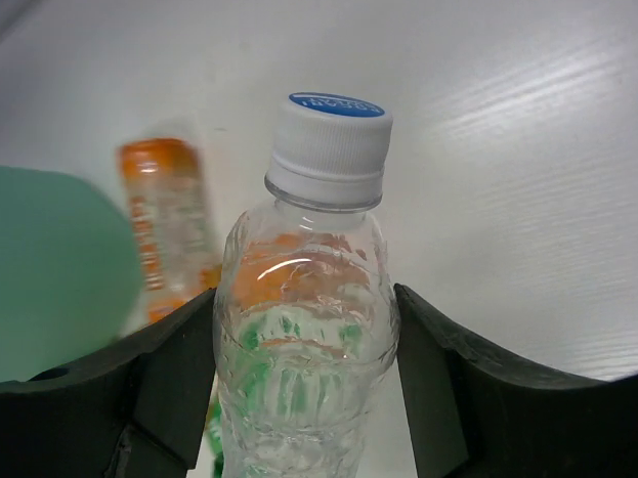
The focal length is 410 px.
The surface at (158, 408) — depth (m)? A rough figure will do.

0.09 m

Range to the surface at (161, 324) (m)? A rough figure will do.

0.11 m

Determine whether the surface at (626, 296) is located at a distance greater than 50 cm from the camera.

no

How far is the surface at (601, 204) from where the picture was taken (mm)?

254 mm

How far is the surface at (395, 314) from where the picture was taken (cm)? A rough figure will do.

14 cm

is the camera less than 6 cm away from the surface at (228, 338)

no

